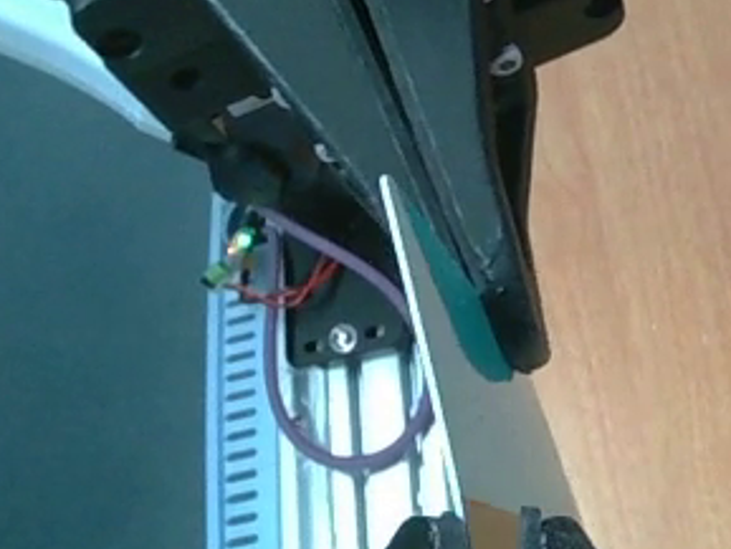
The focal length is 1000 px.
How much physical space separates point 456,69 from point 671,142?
0.381m

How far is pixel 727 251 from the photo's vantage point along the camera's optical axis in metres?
0.467

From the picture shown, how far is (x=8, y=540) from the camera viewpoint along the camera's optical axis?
1.911ft

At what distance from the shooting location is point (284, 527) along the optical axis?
512 mm

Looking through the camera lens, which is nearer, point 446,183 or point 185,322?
point 446,183

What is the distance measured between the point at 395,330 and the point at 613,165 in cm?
14.2

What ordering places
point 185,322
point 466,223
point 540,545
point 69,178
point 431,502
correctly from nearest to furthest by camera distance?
point 540,545 < point 466,223 < point 431,502 < point 185,322 < point 69,178

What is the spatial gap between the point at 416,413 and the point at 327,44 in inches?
14.15

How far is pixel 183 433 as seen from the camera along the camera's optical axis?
0.559m

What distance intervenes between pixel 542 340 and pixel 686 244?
353 millimetres

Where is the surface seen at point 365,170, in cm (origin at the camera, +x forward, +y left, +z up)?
(15.3, 0.0, 1.6)

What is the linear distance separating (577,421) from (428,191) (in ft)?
1.116

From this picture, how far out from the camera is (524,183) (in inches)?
7.04

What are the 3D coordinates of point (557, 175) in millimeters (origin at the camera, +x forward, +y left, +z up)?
(523, -103, 53)

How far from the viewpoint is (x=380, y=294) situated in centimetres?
52.7

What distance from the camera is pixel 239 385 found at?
0.554 metres

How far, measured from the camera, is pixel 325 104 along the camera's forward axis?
0.155 metres

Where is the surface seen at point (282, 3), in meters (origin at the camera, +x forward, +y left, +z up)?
(0.158, 0.013, 0.043)

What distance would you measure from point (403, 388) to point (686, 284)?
15.2 centimetres

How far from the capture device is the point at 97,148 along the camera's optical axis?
0.672 m

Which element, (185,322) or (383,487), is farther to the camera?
(185,322)

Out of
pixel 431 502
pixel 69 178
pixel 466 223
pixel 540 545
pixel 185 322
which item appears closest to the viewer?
pixel 540 545

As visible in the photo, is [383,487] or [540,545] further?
[383,487]
